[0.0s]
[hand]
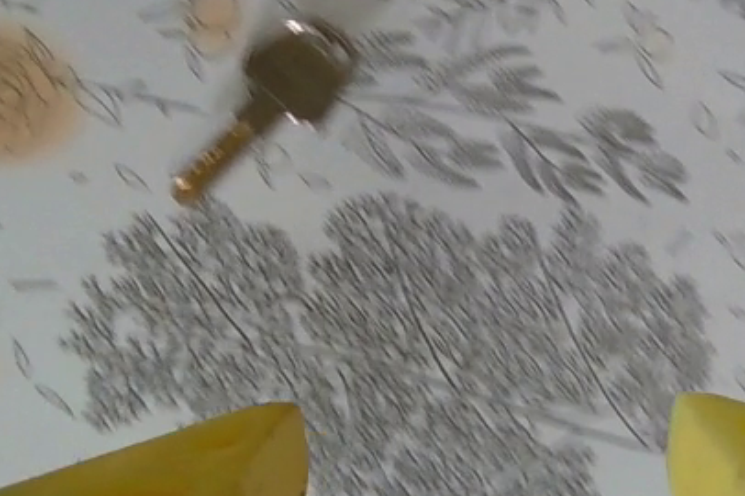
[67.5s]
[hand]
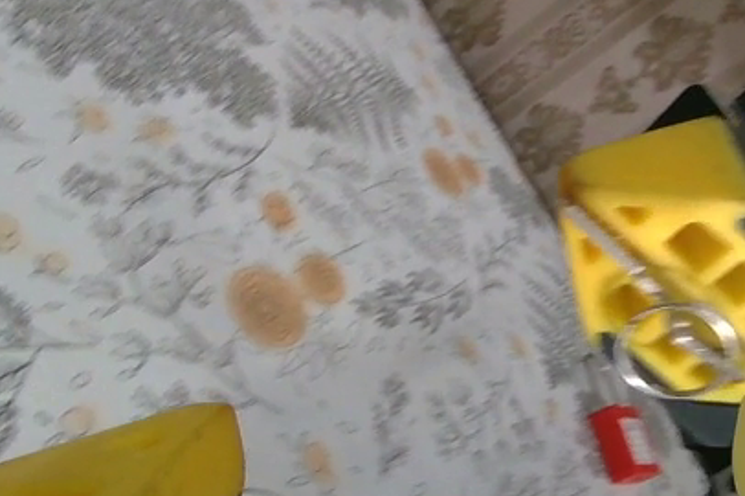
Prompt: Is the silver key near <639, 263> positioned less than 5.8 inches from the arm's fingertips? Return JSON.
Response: {"answer": true}

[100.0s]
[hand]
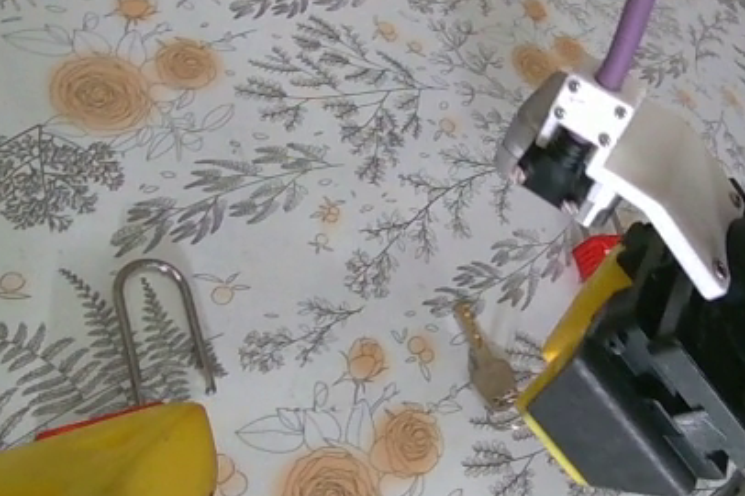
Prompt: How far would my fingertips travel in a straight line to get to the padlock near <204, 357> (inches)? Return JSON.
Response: {"answer_in": 8.3}

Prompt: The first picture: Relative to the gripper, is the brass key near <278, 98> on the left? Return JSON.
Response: {"answer": true}

